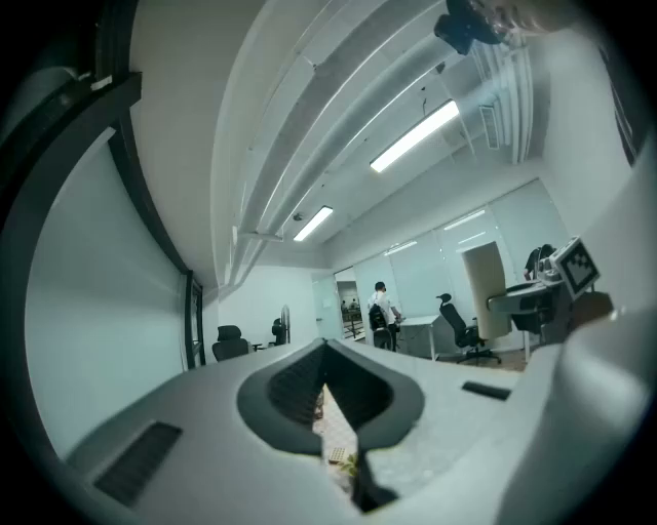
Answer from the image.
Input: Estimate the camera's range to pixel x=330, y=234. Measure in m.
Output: 4.18 m
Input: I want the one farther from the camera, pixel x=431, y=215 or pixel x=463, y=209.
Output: pixel x=431, y=215
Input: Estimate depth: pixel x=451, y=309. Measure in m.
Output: 2.01 m
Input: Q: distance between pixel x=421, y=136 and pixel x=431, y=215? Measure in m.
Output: 1.61 m
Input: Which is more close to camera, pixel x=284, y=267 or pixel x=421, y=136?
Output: pixel x=421, y=136
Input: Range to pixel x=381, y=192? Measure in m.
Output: 2.79 m
